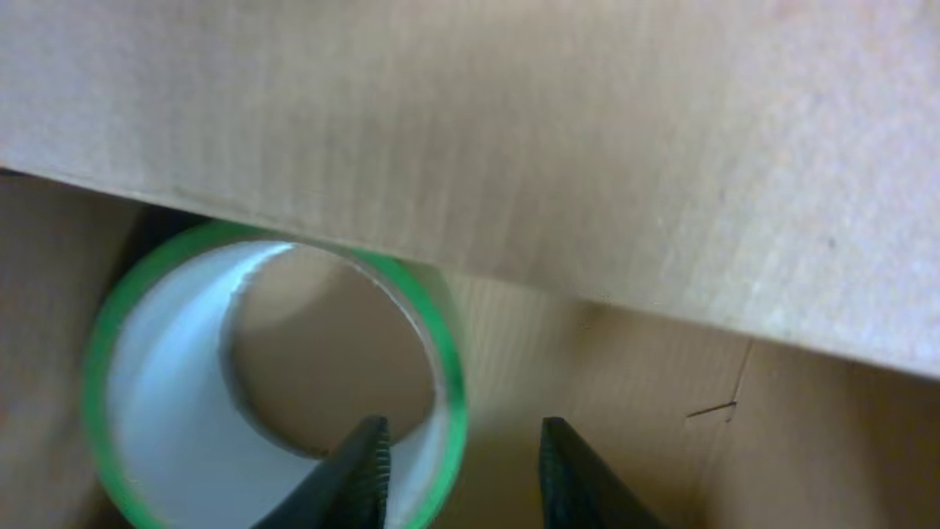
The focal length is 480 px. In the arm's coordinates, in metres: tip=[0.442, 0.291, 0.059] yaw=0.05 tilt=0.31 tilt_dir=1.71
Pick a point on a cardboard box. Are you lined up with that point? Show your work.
Cardboard box: at (758, 434)
Spot straight below the gripper: (472, 345)
Gap right in the image ~ 0.089 m
Gap up in the image ~ -0.023 m
Image right, in the arm's axes = (cos(yaw), sin(yaw)) = (cos(0.05), sin(0.05)) = (0.999, 0.050)
Image up, in the arm's axes = (-sin(yaw), cos(yaw)) = (-0.050, 0.999)
Move = gap right * image right + gap up * image up = 0.089 * (0.999, 0.050) + (-0.023) * (-0.050, 0.999) = (0.090, -0.019) m
New position = tip + move = (0.442, 0.291) + (0.090, -0.019) = (0.532, 0.272) m
Distance to move = sqrt(0.090**2 + (-0.019)**2) = 0.092 m
Lined up (within 0.02 m)? 0.092 >= 0.02, so no
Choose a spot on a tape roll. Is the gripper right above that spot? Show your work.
Tape roll: at (194, 469)
Spot straight below the gripper: (472, 345)
Gap right in the image ~ -0.078 m
Gap up in the image ~ -0.028 m
Image right, in the arm's axes = (cos(yaw), sin(yaw)) = (cos(0.05), sin(0.05)) = (0.999, 0.050)
Image up, in the arm's axes = (-sin(yaw), cos(yaw)) = (-0.050, 0.999)
Move = gap right * image right + gap up * image up = -0.078 * (0.999, 0.050) + (-0.028) * (-0.050, 0.999) = (-0.077, -0.032) m
New position = tip + move = (0.442, 0.291) + (-0.077, -0.032) = (0.365, 0.259) m
Distance to move = sqrt((-0.077)**2 + (-0.032)**2) = 0.083 m
Lined up (within 0.02 m)? 0.083 >= 0.02, so no
